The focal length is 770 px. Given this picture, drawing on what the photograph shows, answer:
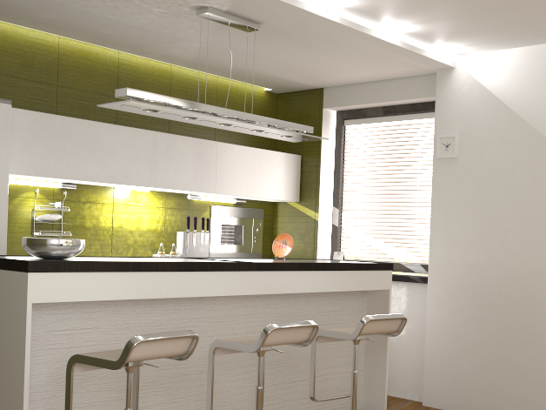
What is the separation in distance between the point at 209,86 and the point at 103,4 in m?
2.06

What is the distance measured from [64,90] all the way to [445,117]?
114 inches

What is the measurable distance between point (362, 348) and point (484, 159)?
1.70m

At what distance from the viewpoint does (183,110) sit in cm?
446

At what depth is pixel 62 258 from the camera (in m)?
3.98

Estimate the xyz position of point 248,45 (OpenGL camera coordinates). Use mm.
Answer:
(-177, 1147, -5663)

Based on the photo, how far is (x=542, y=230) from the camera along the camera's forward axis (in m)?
5.45

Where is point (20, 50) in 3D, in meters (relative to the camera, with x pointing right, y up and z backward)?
(-1.76, 1.07, -5.52)

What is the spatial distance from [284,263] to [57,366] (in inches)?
61.1

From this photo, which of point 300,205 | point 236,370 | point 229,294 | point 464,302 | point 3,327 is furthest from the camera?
point 300,205

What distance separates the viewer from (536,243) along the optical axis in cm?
548

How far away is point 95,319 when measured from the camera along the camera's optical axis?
13.3 feet

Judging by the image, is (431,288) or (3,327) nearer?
(3,327)

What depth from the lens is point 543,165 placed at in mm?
5481

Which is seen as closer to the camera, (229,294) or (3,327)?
(3,327)

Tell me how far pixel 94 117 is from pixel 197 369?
234cm

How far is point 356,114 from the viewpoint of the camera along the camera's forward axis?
23.0ft

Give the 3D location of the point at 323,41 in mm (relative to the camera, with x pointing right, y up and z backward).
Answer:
(356, 1135, -5437)

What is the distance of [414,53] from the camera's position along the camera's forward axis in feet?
18.6

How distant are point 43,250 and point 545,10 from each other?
3.30 metres

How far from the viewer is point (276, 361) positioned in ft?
16.6

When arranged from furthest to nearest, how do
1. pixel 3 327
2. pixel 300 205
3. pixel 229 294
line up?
pixel 300 205
pixel 229 294
pixel 3 327
